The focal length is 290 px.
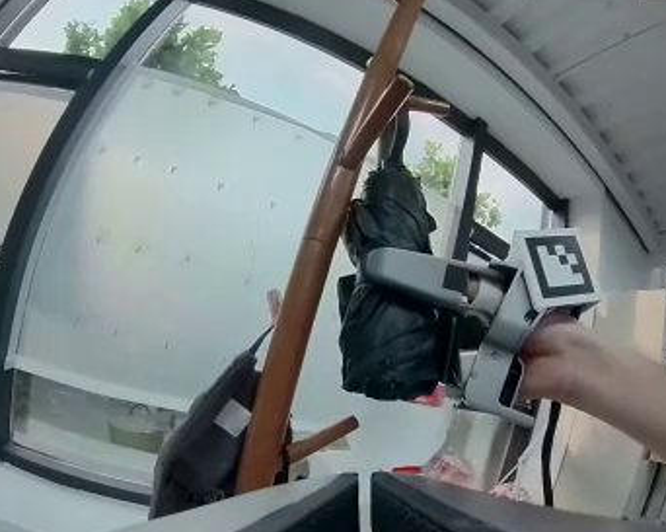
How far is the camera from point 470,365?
0.204 meters

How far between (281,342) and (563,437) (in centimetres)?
181.3

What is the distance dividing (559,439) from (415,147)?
5.892 ft

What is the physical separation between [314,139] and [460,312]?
124.6 cm

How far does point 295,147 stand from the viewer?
1.258 meters

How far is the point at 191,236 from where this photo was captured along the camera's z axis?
1059 millimetres

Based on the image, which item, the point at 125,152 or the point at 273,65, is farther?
the point at 273,65

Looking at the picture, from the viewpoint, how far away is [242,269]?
109.8cm

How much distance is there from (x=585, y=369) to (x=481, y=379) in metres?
0.088

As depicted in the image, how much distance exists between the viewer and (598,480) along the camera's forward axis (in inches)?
34.08

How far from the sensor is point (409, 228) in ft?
0.840

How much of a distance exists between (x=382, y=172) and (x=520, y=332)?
18.9 centimetres

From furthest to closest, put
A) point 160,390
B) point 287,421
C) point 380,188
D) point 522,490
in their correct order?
1. point 522,490
2. point 160,390
3. point 380,188
4. point 287,421

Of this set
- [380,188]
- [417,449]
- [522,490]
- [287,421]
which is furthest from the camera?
[522,490]

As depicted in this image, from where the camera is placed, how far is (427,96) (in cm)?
152.2

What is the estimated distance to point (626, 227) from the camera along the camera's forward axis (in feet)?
5.483

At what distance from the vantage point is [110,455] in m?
0.849

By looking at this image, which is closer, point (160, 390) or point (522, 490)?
point (160, 390)

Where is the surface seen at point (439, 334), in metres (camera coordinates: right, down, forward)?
(0.085, 0.053, 0.221)

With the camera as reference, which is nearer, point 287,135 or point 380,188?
point 380,188

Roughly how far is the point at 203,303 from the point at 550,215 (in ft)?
7.233

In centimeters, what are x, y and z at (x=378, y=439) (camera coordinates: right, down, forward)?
(10.2, 40.3, 60.1)

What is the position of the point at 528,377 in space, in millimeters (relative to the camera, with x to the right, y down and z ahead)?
(153, 82, 189)
